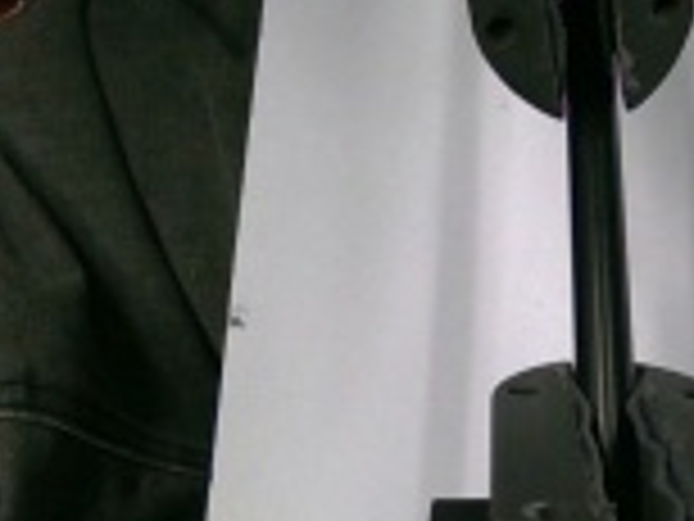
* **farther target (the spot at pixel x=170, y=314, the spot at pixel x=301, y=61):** spot at pixel x=170, y=314
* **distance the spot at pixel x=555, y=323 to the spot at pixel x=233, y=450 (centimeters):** 5.4
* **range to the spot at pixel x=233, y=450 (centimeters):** 15.6
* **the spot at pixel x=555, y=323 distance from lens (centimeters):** 15.3
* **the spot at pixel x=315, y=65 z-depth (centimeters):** 18.5
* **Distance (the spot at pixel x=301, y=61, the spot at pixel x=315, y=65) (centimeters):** 0.3
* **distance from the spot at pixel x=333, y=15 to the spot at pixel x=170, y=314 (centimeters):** 13.1
